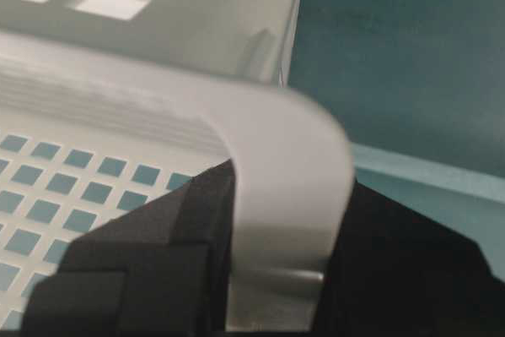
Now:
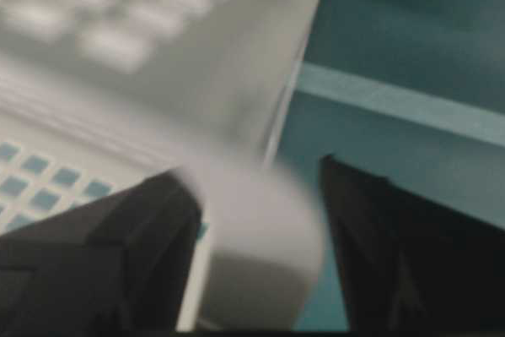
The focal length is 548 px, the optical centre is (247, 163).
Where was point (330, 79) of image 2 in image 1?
hidden
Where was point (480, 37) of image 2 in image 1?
[420, 101]
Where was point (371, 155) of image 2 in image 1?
hidden
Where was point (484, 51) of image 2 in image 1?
[423, 112]
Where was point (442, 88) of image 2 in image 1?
[391, 140]
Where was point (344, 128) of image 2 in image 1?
hidden
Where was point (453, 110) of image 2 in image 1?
[402, 157]
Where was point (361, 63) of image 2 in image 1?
hidden
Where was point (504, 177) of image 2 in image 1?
[446, 210]
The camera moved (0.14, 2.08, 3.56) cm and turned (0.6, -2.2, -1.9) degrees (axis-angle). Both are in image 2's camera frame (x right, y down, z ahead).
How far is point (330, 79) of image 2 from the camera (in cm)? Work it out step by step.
In image 1: hidden, so can't triangulate
Estimated depth ≈ 19.8 cm
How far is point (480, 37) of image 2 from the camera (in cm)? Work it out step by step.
In image 1: (420, 101)
Lens distortion: small
With the camera's turn undone = (420, 101) rotated by (-0.6, 2.2, 1.9) degrees = (445, 112)
Shift in y = 112 − 37 = 75 px
Pixels from centre = 112 − 163 = -51 px
Depth = (focal length × move down − pixels from centre × move ahead) / shift = (548 × 2.08 − (-51) × 3.56) / 75 = (1139.84 − (-181.56)) / 75 = 1321.4 / 75 = 17.6 cm
